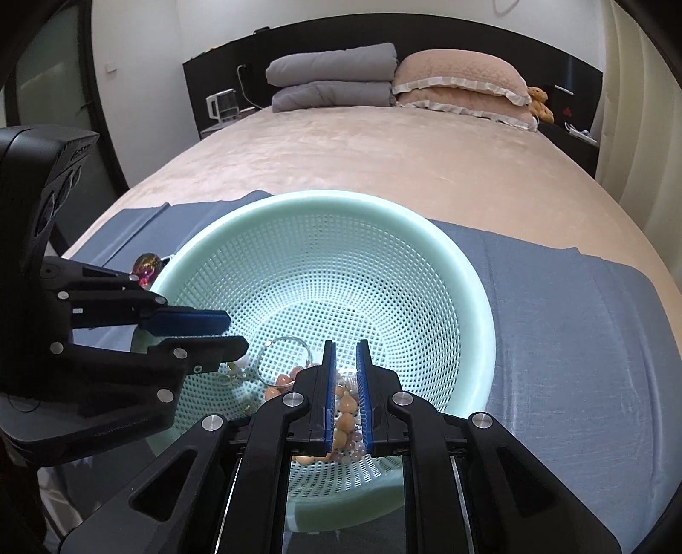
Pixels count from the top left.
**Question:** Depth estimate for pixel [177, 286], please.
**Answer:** That's 15.7 cm.

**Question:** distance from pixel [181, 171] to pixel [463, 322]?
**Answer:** ~77.6 cm

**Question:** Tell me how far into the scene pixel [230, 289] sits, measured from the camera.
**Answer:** 19.9 cm, roughly.

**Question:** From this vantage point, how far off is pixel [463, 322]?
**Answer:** That's 12.7 cm.

